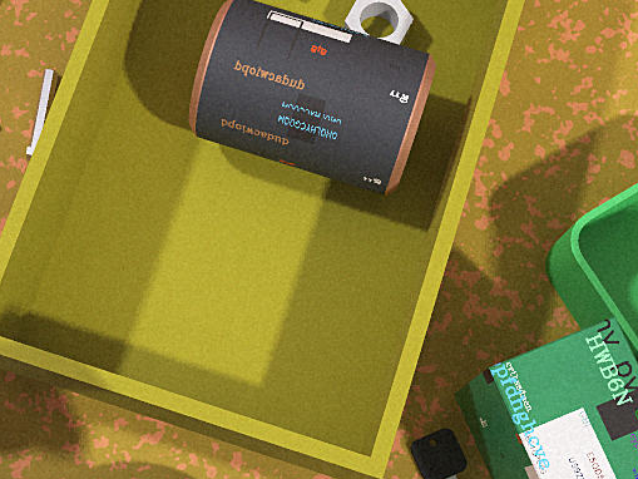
how far is the point at (84, 78) from the can at (310, 94) in real life -> 4.3 inches
Let me know the depth of the can at (310, 94). -> 21.8 inches
What is the distance between the camera and the key at (445, 469)? -> 22.8 inches
Tell me the distance between the camera and the point at (84, 78). -> 21.9 inches
distance from camera to the point at (57, 47)? -> 24.9 inches
What distance is there between the point at (335, 443) and the key at (445, 469)? -> 2.2 inches
